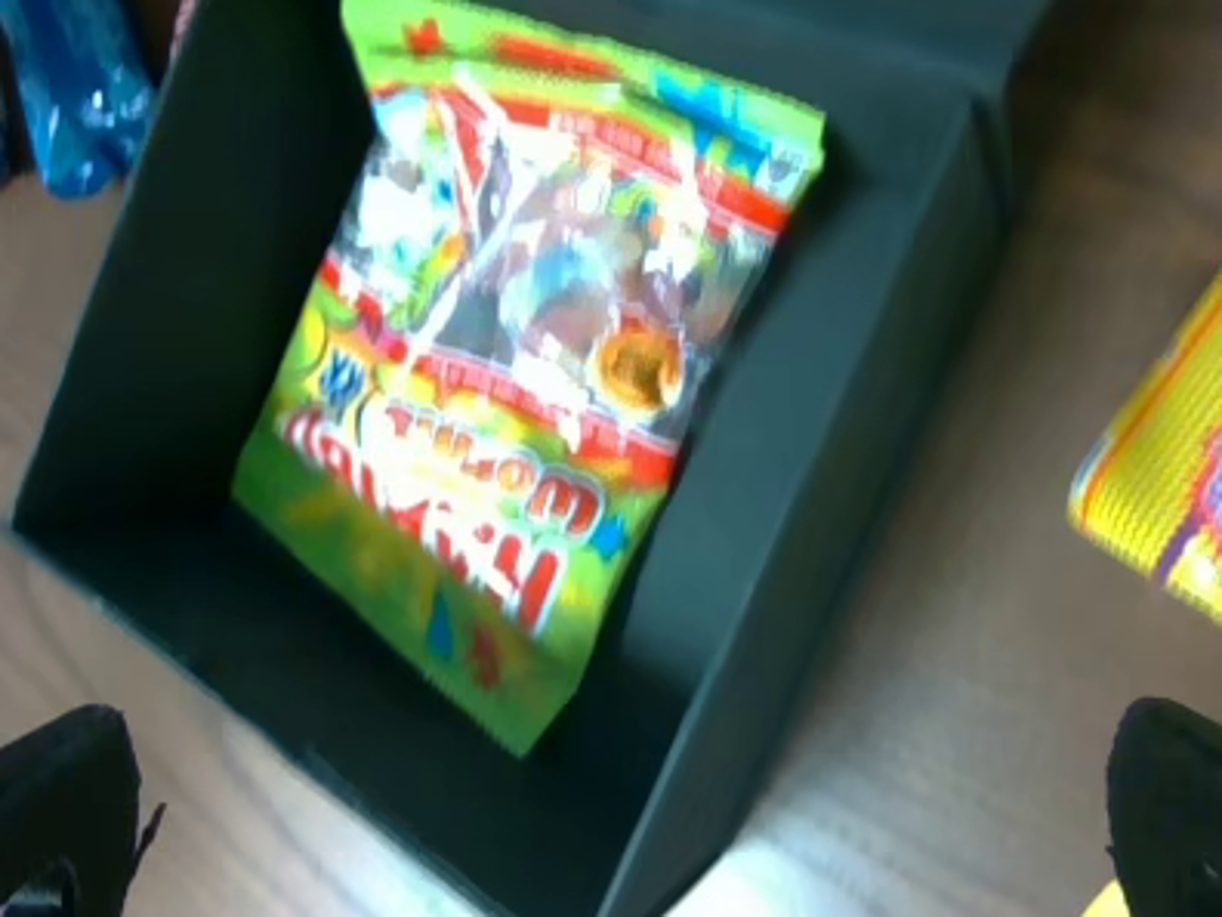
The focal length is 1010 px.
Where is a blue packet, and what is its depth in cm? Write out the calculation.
Pixel: (78, 66)
Endpoints: (8, 33), (114, 0)
Size in pixels = √((114 − 8)² + (33 − 0)²) = 111 px
Real size ≈ 3.8 cm
Distance from the camera = focal length × real size / size in pixels = 1010 × 3.8 / 111 = 34.6 cm
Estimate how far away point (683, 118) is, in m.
0.24
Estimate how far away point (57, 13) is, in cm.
34.8
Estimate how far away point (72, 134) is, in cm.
35.1
